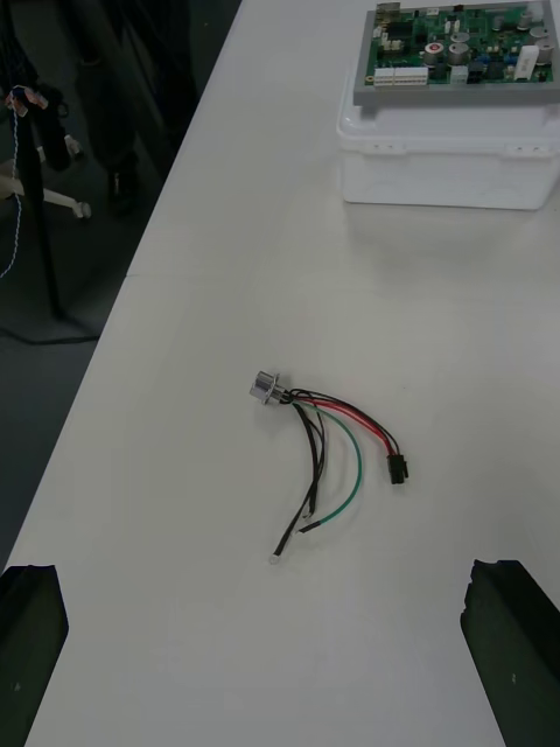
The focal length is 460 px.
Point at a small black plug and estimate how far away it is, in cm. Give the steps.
Pixel: (397, 468)
Opposite edges: (396, 454), (400, 483)
Apparent size = √((400 - 396)² + (483 - 454)²) = 29 px
Physical size ≈ 2.6 cm
Distance from the camera = focal length · physical size / apparent size = 460 · 2.6 / 29 = 41.2 cm
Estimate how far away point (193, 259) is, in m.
0.583
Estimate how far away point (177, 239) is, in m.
0.602
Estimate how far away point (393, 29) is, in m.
0.493
